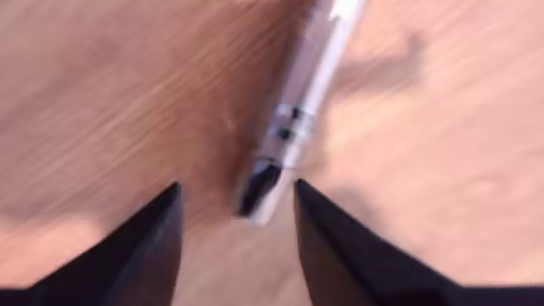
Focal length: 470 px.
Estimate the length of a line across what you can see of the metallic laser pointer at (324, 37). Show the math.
True span ≈ 1.4 cm
Edges: (305, 29), (345, 46)
Span in the image = √((345 - 305)² + (46 - 29)²) = 43 px
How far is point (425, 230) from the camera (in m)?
0.173
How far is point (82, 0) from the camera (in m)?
0.136
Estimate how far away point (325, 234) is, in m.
0.099
